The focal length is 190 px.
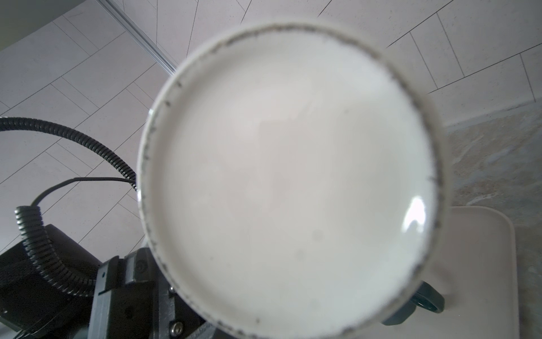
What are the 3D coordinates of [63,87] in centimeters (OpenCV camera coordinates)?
(-68.1, -29.7, 65.2)

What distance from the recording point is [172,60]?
0.775 meters

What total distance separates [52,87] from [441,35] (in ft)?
3.463

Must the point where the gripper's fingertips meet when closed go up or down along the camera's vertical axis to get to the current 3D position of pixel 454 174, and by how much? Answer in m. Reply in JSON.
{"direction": "up", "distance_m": 0.060}

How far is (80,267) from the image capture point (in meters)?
0.168

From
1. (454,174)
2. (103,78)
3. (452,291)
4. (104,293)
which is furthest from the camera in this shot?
(103,78)

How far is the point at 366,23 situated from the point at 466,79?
7.84 inches

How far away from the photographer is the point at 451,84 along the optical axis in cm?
35.1

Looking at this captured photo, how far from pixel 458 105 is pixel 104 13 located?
45.66 inches

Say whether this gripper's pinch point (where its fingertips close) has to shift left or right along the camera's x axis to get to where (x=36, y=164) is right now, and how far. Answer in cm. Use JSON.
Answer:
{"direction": "left", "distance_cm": 70.2}

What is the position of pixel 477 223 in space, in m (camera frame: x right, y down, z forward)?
(0.300, 0.056, 0.264)

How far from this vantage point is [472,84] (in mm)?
337

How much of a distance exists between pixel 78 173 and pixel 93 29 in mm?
517

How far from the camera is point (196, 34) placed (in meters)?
0.619

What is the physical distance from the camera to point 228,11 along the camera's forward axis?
1.665ft

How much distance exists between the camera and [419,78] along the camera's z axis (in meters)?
0.370

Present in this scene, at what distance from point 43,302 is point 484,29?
0.605 m

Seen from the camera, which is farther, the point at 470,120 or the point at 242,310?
the point at 470,120

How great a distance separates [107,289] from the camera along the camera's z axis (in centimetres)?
12.6

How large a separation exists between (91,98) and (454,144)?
1.053 metres

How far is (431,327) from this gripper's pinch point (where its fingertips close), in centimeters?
27.3

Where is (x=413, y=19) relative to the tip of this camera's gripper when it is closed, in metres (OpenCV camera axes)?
(0.257, -0.305, 0.228)

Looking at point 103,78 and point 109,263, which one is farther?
point 103,78

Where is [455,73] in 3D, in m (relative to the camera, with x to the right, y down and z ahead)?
(0.344, -0.177, 0.339)

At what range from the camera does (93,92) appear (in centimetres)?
68.8

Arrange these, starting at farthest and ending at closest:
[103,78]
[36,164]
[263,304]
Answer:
[103,78] > [36,164] > [263,304]

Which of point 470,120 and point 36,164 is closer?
point 470,120
